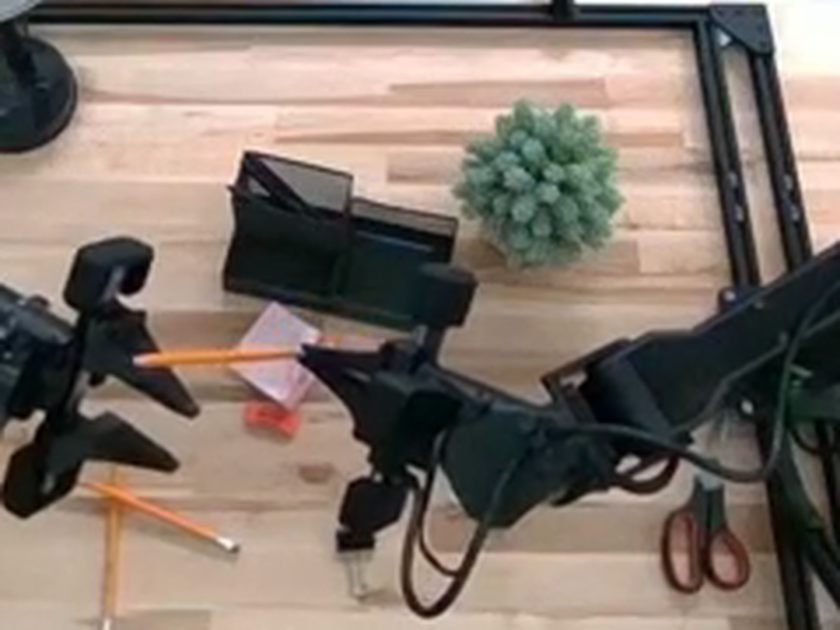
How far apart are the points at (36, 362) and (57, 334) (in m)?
0.023
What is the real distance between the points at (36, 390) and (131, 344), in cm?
6.4
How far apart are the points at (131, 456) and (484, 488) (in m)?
0.216
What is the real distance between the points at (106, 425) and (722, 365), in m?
0.383
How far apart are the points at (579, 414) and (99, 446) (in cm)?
29.4
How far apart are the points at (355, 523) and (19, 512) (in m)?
0.218
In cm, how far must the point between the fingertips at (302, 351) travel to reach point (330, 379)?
3.4
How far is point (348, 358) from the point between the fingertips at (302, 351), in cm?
4.2
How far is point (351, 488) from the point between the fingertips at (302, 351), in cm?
10.6
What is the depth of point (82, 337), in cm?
69.5
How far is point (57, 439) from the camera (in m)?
0.687
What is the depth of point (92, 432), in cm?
70.4
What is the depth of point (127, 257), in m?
0.678
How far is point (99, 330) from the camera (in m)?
0.670
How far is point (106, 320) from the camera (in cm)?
68.4
